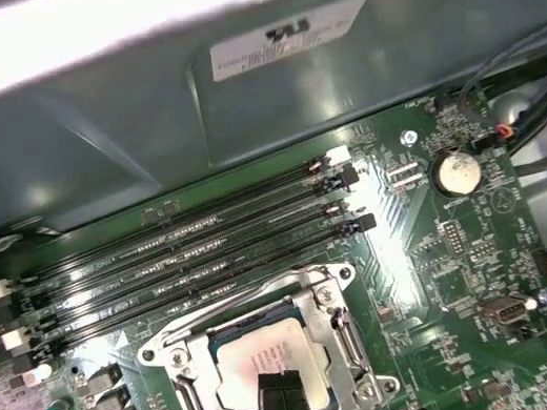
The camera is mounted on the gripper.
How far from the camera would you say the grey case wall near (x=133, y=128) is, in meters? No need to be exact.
Somewhere near 0.10 m.
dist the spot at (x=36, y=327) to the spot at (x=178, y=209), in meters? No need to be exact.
Roughly 0.08 m in a straight line.
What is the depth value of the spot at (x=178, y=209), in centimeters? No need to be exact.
Around 18 cm.
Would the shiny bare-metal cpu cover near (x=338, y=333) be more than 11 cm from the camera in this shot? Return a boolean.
True
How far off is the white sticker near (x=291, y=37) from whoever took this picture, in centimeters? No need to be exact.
Its depth is about 8 cm.
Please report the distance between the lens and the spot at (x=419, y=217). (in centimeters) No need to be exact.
I'd estimate 20 cm.
